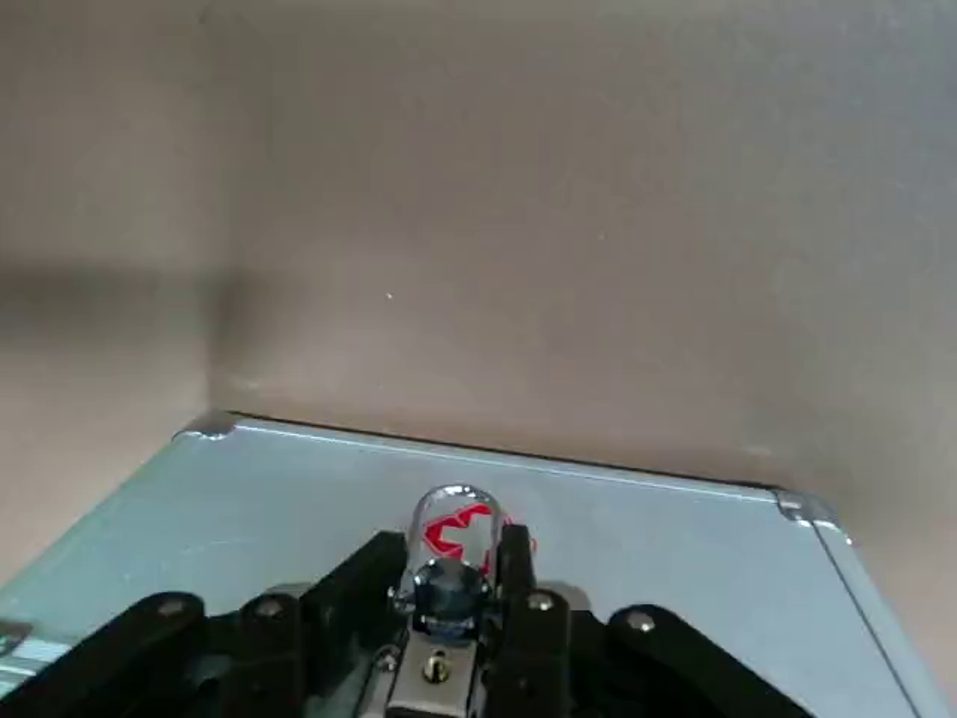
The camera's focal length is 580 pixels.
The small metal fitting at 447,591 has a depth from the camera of 13.2 centimeters.
